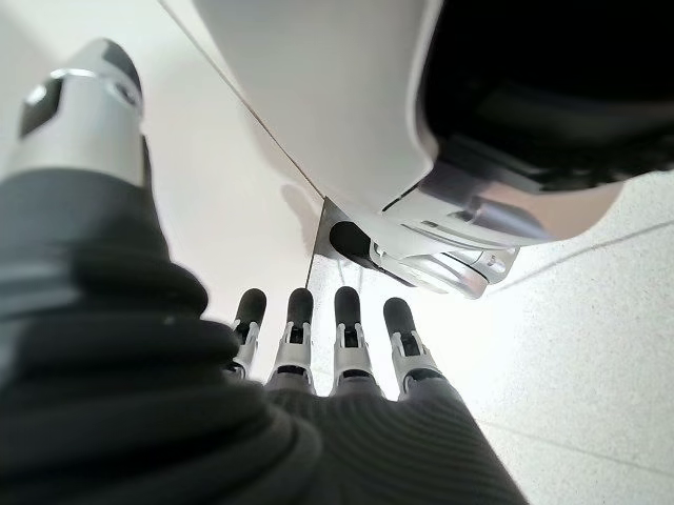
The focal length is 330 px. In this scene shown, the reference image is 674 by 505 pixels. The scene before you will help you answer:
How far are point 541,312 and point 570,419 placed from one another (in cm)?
15.6

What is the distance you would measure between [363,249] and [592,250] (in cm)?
35.3

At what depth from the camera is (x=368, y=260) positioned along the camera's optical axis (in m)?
0.577

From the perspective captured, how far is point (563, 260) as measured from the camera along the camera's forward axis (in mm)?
542

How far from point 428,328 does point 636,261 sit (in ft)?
1.068

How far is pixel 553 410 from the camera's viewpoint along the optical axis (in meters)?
0.515

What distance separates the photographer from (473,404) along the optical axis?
541 mm

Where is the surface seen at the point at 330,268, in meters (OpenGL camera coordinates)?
(0.029, -0.067, -0.621)

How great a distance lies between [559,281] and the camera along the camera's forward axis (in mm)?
539

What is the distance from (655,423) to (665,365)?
0.084 meters

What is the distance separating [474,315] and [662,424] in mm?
282

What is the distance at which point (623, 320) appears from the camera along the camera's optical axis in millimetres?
513

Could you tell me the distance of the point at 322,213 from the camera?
60.7cm

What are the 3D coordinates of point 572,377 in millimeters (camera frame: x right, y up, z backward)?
(391, -219, -516)

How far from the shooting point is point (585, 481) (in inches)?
19.44

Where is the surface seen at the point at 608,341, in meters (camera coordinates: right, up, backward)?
(0.442, -0.163, -0.513)

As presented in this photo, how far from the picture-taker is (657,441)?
0.482 metres

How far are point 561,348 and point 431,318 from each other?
190mm
